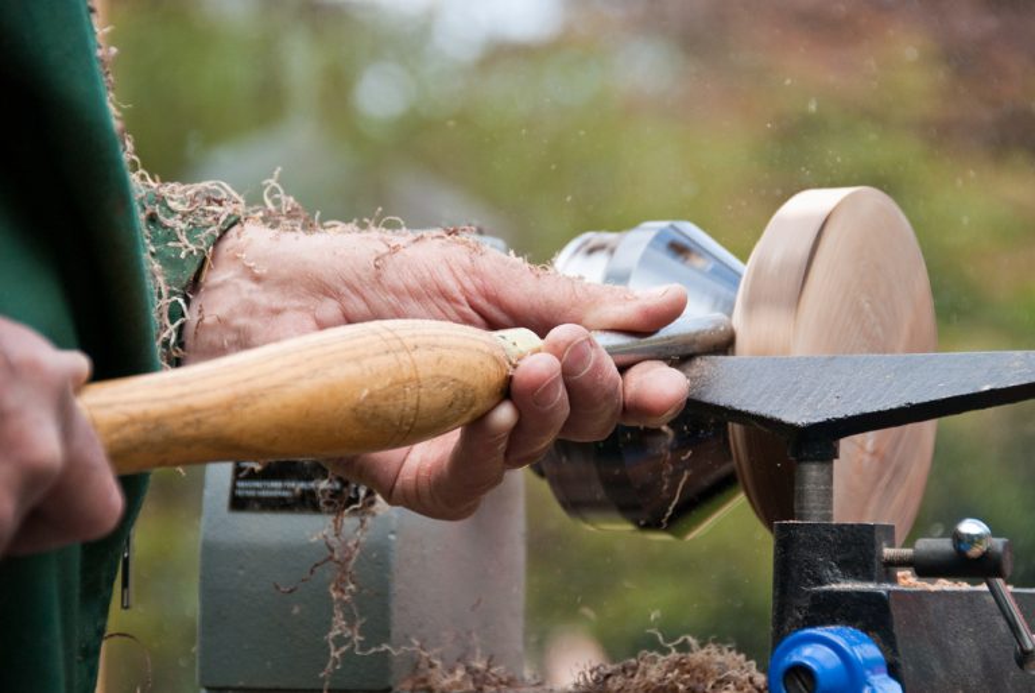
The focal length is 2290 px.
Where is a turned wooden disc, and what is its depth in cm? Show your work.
Pixel: (838, 312)
Opposite edges: (833, 190), (844, 519)
Size in pixels = √((844 - 833)² + (519 - 190)²) = 329 px
True size ≈ 12.5 cm
Distance from the camera = focal length · true size / size in pixels = 2290 · 12.5 / 329 = 87.0 cm
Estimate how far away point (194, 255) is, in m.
0.843
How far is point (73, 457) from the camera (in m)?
0.554
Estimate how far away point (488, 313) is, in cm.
84.4
